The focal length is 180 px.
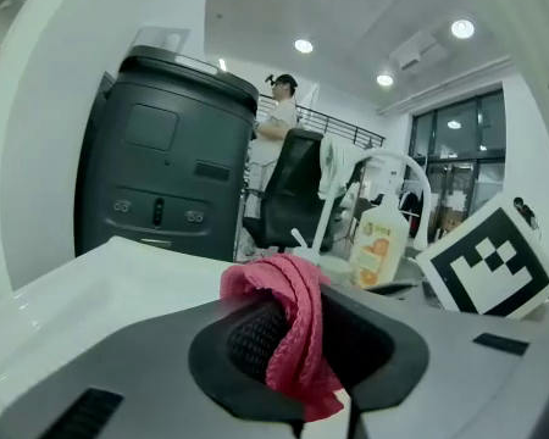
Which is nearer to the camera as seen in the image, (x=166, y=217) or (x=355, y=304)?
(x=355, y=304)

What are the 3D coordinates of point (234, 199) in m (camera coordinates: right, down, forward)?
(-0.150, -0.074, 0.693)

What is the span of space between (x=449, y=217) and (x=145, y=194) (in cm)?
622.3

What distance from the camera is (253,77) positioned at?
466.8 cm

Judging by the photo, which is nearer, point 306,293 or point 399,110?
point 306,293

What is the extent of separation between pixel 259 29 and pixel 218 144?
569.6 cm

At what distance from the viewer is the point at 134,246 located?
1.322ft

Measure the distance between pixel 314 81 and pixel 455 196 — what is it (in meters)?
5.658

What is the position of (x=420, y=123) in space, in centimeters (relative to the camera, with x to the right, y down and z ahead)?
(501.4, -326.5, 465.1)

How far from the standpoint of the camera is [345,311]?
77mm

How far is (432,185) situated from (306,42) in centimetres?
574.0

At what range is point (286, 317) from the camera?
93mm

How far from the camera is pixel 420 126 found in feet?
15.344

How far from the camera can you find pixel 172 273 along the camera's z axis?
1.261ft

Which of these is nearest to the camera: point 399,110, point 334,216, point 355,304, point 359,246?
point 355,304

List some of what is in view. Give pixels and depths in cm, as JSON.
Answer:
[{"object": "pink cloth", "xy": [304, 333], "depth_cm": 8.5}]

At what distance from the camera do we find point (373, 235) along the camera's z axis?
0.359m

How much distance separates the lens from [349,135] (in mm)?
5525
